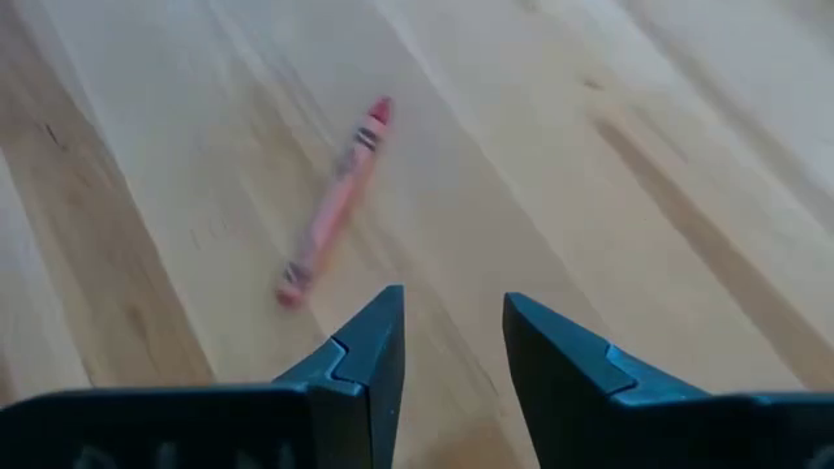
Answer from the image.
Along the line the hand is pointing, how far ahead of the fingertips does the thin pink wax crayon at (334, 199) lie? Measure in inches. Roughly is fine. 3 in.
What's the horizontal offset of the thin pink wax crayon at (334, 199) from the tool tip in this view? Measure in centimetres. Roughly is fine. Left 5 cm.
